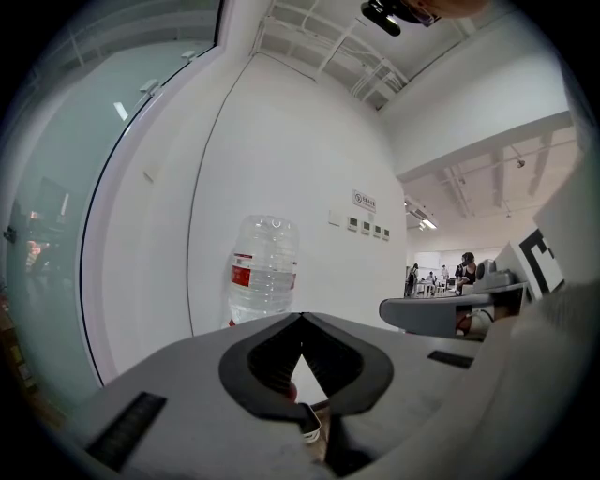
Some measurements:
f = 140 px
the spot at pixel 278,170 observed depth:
765 millimetres
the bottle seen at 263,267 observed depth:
454 millimetres
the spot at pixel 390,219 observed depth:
1196 millimetres
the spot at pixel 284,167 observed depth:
782 millimetres
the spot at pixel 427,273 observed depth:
5110 millimetres
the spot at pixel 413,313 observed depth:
91 millimetres
